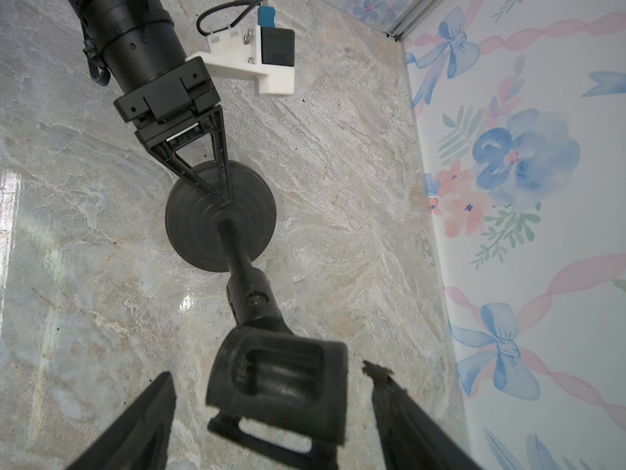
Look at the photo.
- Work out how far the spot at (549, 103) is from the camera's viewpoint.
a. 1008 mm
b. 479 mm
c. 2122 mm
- b. 479 mm
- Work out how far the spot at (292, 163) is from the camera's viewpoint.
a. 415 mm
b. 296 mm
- a. 415 mm
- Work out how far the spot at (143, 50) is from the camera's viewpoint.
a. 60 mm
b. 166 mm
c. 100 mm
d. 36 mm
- b. 166 mm
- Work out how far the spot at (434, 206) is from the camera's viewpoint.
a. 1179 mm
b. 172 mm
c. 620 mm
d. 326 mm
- c. 620 mm
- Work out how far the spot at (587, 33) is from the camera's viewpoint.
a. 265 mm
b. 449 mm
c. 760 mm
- b. 449 mm
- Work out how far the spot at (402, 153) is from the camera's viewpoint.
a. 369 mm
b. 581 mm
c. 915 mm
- b. 581 mm
